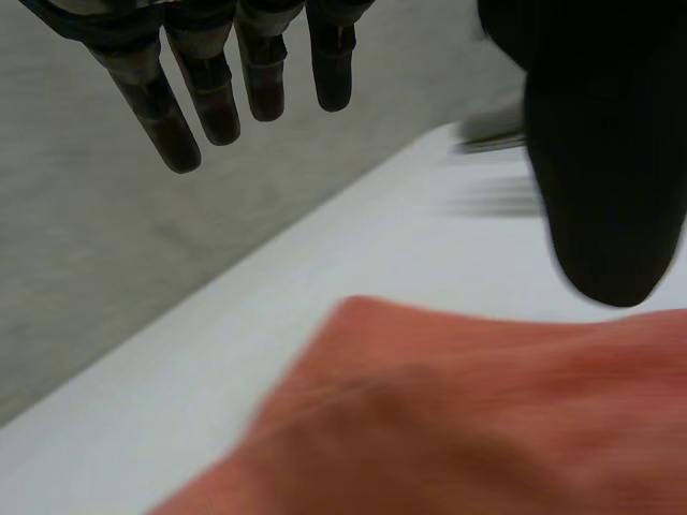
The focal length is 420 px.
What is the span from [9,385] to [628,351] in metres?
0.703

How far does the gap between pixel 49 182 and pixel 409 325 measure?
536 mm

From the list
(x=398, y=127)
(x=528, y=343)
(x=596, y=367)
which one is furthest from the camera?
(x=398, y=127)

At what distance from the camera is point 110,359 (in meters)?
0.595

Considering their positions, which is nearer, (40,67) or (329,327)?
(329,327)

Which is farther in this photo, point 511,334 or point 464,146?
point 464,146

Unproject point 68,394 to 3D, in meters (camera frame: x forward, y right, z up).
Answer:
(0.553, -0.366, -0.177)

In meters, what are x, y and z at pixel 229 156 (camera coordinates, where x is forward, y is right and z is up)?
(0.703, -0.193, 0.176)

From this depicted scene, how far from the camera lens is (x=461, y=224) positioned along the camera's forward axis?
45.7 cm

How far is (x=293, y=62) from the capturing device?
2.468ft

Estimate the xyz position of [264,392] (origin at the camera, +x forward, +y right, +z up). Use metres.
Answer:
(0.349, -0.066, -0.109)

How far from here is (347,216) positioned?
66.8 cm

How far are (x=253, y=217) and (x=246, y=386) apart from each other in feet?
1.376

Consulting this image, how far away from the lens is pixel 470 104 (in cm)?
102.8

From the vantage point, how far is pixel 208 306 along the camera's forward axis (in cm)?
59.7

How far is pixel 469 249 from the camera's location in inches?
15.92

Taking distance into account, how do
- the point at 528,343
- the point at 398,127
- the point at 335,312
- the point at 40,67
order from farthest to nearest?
the point at 398,127 > the point at 40,67 > the point at 335,312 > the point at 528,343

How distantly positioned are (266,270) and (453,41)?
2.406 feet

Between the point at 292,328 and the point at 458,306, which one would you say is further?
the point at 292,328

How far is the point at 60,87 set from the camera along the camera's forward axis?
0.565 metres

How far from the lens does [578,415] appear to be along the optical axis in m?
0.203

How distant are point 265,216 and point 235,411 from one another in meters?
0.457

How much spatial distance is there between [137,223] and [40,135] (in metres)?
0.165
